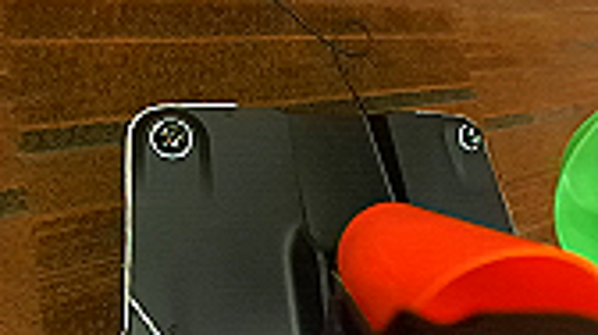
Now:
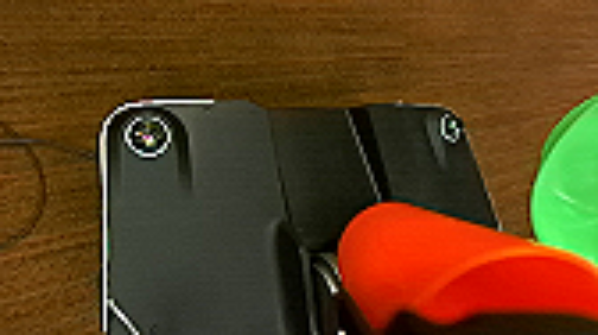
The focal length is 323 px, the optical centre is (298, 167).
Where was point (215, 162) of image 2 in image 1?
[235, 166]
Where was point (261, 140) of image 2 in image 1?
[280, 146]
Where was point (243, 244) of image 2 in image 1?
[260, 247]
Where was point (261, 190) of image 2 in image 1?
[279, 195]
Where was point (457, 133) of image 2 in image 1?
[475, 143]
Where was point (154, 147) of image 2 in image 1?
[177, 151]
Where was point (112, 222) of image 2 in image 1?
[136, 222]
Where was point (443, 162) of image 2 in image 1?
[460, 169]
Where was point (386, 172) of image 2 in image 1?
[403, 180]
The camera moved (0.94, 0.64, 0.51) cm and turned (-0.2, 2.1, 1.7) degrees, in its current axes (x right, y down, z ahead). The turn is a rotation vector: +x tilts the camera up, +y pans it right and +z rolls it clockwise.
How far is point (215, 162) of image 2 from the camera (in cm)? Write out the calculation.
In image 1: (235, 166)
Lens distortion: small
Without the rotation = (235, 166) rotated by (0.2, -2.1, -1.7) degrees = (223, 167)
Shift in x = 223 − 215 = 8 px, too small to triangulate
Estimated depth ≈ 45.0 cm
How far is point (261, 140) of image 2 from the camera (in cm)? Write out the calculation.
In image 1: (280, 146)
Lens distortion: small
Without the rotation = (280, 146) rotated by (0.2, -2.1, -1.7) degrees = (267, 146)
Shift in x = 267 − 261 = 6 px, too small to triangulate
Estimated depth ≈ 48.4 cm
